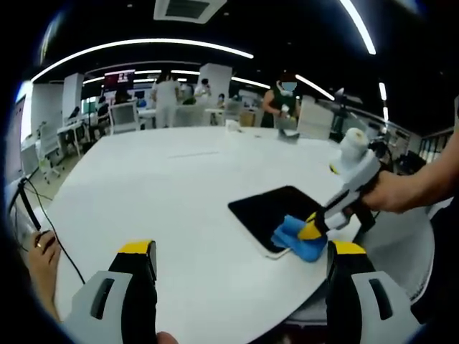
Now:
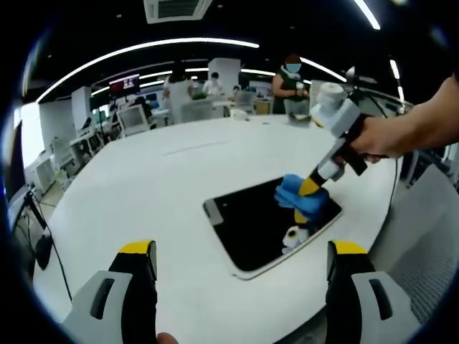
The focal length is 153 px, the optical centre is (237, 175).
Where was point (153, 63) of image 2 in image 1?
[150, 60]
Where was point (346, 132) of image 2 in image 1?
moved
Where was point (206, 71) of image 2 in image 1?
[196, 75]
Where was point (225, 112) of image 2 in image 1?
[212, 119]
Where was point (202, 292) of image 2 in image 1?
[244, 274]
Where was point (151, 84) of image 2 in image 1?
[142, 81]
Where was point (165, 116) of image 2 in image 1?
[152, 116]
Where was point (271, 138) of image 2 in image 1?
[265, 153]
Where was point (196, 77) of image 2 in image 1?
[185, 80]
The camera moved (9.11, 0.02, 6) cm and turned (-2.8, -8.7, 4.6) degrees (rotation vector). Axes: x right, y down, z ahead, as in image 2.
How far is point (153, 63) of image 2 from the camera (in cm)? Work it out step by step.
In image 1: (150, 60)
Lens distortion: too large to triangulate
Estimated depth ≈ 368.5 cm
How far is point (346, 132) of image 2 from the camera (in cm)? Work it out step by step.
In image 1: it moved, so can't triangulate
Estimated depth ≈ 17.5 cm
